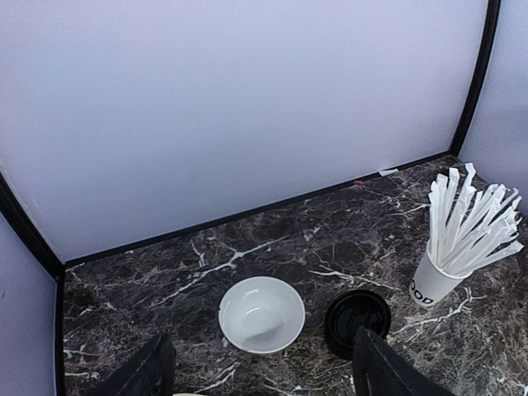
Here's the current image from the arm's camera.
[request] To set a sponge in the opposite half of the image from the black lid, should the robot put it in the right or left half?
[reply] left
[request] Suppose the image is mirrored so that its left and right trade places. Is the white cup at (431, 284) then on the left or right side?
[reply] left
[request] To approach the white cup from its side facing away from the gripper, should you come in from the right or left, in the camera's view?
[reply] right
